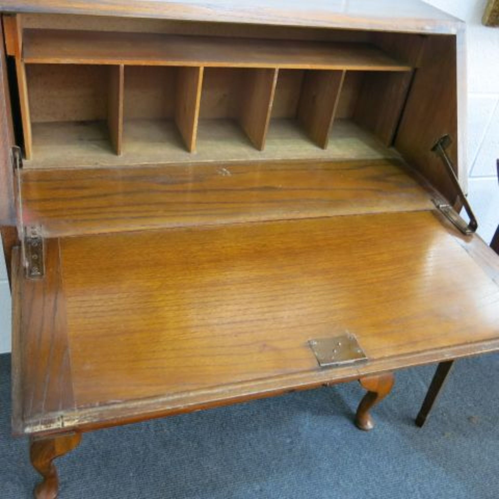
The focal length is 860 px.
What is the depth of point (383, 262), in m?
1.399
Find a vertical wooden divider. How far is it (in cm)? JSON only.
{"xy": [21, 74], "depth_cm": 133.7}
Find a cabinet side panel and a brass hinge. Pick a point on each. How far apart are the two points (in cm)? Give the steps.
Cabinet side panel: at (433, 113), depth ≈ 156.3 cm
Brass hinge: at (29, 230), depth ≈ 131.6 cm
Gap in the image plane ≈ 70.4 cm
Depth gap = 156.3 - 131.6 = 24.7 cm
Distance = √(gap in the image plane² + depth gap²) = √(70.4² + 24.7²) = 74.6 cm
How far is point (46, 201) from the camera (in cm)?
137.3
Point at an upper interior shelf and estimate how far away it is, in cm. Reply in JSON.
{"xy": [197, 50], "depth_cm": 145.3}
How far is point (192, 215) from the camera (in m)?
1.412
